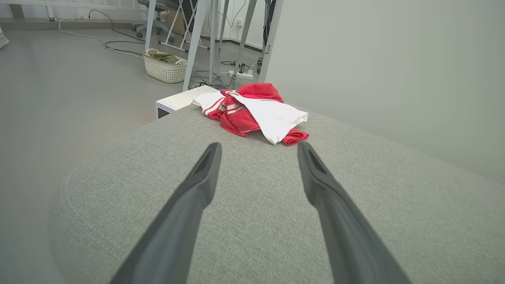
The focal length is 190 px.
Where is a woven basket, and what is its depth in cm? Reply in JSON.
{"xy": [164, 67], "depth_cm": 130.4}
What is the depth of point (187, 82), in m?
1.209
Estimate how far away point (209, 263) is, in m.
0.194
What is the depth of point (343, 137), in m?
0.424
